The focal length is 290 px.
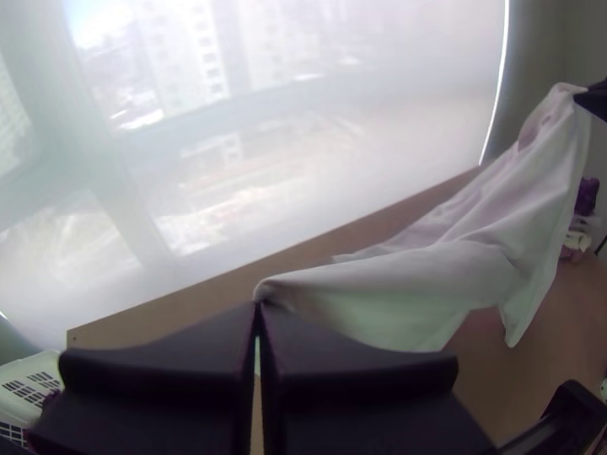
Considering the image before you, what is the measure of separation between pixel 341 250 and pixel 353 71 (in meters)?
0.415

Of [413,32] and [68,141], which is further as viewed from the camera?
[413,32]

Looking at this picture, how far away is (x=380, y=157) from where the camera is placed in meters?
0.828

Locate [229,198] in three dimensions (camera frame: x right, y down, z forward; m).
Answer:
(-0.176, -0.071, 0.681)

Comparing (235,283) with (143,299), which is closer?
(235,283)

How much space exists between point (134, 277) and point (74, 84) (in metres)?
0.530

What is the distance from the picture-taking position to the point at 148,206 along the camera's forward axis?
585mm

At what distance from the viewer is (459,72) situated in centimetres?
73.6

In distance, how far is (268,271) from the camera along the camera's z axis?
0.515m

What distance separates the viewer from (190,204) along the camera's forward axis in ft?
2.097

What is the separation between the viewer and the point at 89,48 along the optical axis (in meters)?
0.322

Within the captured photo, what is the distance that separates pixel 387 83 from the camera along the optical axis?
2.197ft

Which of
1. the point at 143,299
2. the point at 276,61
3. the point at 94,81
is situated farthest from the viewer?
the point at 143,299

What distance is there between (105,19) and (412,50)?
0.701 m

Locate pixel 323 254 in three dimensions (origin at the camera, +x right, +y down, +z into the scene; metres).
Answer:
(0.037, 0.049, 0.538)

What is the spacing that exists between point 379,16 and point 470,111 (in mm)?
551

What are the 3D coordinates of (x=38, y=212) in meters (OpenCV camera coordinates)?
(-0.569, -0.037, 0.436)

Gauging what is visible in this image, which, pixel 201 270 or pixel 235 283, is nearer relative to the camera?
pixel 235 283

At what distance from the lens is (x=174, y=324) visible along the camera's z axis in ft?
1.450

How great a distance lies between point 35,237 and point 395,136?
3.267 ft

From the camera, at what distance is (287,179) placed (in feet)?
2.384

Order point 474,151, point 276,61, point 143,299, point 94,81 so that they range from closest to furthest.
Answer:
point 94,81, point 276,61, point 143,299, point 474,151

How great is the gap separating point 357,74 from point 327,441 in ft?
2.344
